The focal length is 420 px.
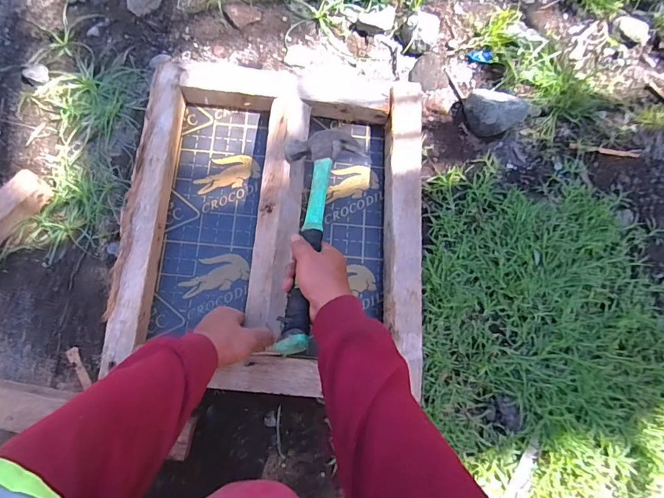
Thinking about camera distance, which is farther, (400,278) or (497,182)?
(497,182)

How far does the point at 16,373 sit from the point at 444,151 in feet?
2.645

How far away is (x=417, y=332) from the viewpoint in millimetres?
613

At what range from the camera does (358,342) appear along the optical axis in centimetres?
41.0

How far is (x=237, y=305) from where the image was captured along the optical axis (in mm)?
621

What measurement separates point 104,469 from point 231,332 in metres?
0.226

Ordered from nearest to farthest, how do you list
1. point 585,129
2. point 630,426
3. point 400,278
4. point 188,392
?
point 188,392 → point 400,278 → point 630,426 → point 585,129

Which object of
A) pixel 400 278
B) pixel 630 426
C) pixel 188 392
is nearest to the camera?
pixel 188 392

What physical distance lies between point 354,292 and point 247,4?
0.591 metres

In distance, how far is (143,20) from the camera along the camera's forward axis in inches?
30.58

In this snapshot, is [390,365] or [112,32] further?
[112,32]

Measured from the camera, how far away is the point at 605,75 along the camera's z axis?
2.887ft

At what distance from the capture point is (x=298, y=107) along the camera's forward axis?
0.657 meters

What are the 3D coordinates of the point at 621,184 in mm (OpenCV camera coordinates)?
(522, -117, 826)

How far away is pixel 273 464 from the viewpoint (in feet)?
1.958

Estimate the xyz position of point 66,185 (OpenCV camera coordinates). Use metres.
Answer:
(-0.452, -0.107, 0.662)

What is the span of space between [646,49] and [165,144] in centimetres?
97.8

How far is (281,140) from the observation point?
63.0cm

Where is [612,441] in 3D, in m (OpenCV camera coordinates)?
(0.424, 0.295, 0.688)

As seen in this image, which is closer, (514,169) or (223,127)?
(223,127)

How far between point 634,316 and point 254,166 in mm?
671

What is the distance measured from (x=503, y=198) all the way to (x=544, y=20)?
0.420m

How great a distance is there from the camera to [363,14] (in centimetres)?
83.9
